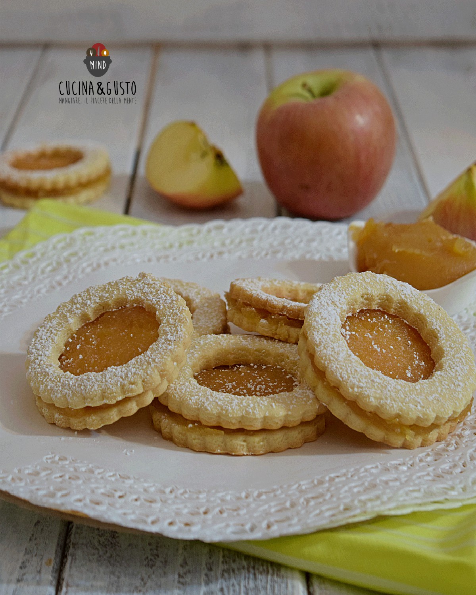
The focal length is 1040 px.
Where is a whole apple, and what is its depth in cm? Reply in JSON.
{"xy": [325, 143], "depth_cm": 54.1}
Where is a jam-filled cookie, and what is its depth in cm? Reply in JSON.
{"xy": [233, 436], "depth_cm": 38.4}
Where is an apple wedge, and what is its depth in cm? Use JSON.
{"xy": [190, 168], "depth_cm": 57.4}
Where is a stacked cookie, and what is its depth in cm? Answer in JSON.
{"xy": [238, 398], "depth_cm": 38.9}
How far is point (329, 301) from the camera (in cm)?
40.7
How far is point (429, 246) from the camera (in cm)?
46.6
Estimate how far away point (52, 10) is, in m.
0.825
